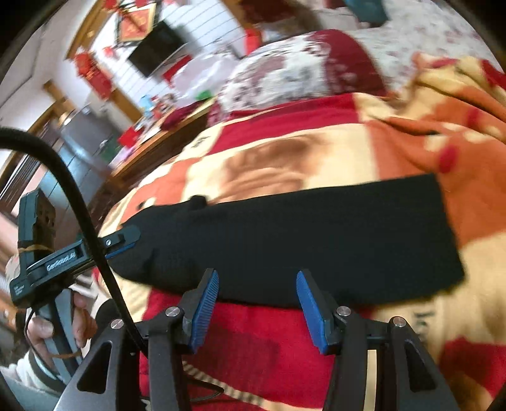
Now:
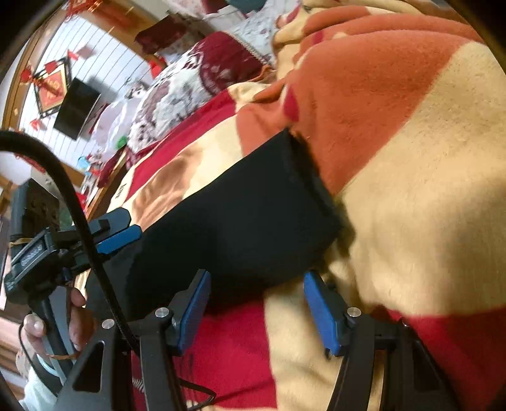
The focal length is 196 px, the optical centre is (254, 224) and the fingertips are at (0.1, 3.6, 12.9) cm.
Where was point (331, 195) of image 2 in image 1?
[458, 244]
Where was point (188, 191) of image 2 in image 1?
[313, 179]
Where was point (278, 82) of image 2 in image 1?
[420, 121]
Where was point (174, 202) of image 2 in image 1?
[290, 184]
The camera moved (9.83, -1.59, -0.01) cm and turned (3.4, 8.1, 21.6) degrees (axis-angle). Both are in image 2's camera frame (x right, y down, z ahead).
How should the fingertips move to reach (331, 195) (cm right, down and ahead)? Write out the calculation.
Same point in image 1: (458, 244)
Lens distortion: too large to triangulate
Depth by eye ≈ 11.3 cm
Right of the camera ≈ 4.8 cm
Down from the camera ≈ -1.8 cm
From the fingertips = (right, down, depth) − fingertips = (4.8, -1.8, 11.3) − (0.1, 3.6, 12.9) = (4.7, -5.4, -1.6) cm
Would closing now pinch that exact spot? no
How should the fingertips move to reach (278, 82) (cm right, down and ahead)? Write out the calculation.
Same point in image 1: (420, 121)
Lens distortion: too large to triangulate
Depth by eye ≈ 17.8 cm
Right of the camera ≈ 2.8 cm
Down from the camera ≈ -16.0 cm
From the fingertips = (right, down, depth) − fingertips = (2.8, -16.0, 17.8) − (0.1, 3.6, 12.9) = (2.7, -19.6, 4.9) cm
Would closing now pinch that exact spot? no
